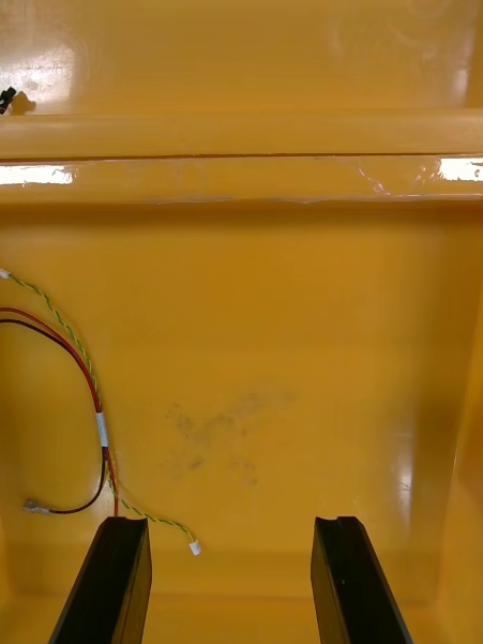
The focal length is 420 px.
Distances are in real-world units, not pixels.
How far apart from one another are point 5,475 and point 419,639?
0.969 ft

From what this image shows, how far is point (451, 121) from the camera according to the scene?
15.4cm

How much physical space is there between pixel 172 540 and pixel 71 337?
0.156 meters

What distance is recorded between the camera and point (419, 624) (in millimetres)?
287

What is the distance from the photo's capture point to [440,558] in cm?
28.5

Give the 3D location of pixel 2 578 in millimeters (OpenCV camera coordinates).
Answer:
(-168, 180, 289)

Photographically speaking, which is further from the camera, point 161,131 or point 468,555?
point 468,555

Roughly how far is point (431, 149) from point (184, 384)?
175 millimetres

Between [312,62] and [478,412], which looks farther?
[478,412]

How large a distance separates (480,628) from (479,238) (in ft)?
0.731

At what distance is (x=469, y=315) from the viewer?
0.239m

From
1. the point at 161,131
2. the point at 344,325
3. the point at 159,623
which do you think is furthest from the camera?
the point at 159,623

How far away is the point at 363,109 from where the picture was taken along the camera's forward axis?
210 millimetres

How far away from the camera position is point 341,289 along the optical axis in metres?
0.236

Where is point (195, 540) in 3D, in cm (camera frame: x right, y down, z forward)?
(-3.1, 14.9, 28.5)

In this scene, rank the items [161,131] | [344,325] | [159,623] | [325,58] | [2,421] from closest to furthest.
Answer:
[161,131] < [325,58] < [344,325] < [2,421] < [159,623]

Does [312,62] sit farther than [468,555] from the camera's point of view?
No

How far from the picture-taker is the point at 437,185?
0.159m

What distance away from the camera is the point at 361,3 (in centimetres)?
19.7

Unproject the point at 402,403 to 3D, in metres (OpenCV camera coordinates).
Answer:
(0.096, 0.049, 0.255)

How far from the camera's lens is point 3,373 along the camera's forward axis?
25.4 cm

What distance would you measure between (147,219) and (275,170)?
9.4cm
